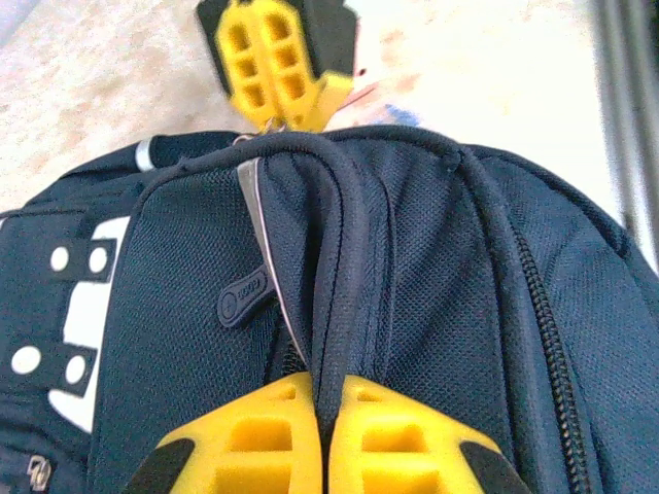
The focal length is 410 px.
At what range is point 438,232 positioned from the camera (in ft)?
0.39

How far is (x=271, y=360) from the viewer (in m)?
0.12

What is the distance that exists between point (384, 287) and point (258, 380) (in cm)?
4.6

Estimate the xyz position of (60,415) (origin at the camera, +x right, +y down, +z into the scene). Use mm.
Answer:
(-132, 83, 202)

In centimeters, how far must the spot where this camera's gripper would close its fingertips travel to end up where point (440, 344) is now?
3.3

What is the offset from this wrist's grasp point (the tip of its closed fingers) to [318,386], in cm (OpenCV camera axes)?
(-0.2, -0.8, -1.5)

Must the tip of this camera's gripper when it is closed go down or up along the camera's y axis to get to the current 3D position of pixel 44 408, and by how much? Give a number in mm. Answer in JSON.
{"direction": "down", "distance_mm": 47}

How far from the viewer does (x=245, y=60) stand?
17.3 cm

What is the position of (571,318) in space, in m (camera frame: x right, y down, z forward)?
(0.066, 0.018, 0.107)

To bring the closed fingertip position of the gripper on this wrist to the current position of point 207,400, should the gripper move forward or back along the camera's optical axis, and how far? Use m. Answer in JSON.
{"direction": "forward", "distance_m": 0.031}

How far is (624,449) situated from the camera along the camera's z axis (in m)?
0.09

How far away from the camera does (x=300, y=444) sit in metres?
0.06

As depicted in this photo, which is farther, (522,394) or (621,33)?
(621,33)

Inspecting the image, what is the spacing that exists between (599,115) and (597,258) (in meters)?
0.25

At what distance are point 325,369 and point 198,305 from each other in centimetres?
7.0

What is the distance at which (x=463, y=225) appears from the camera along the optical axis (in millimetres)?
115

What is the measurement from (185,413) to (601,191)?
0.29 m

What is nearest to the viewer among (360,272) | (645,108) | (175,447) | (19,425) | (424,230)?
(175,447)

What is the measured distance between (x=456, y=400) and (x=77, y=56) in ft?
1.94

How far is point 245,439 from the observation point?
7.2 cm

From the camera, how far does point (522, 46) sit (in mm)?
354

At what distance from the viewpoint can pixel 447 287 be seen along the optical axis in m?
0.11

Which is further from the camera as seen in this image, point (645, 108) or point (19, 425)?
point (645, 108)

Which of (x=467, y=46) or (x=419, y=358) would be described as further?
(x=467, y=46)

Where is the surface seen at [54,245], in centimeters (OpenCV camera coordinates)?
(-15.6, -0.3, 23.2)

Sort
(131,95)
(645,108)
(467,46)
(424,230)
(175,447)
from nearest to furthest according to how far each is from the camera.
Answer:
(175,447) < (424,230) < (645,108) < (467,46) < (131,95)

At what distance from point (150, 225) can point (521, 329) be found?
0.13 meters
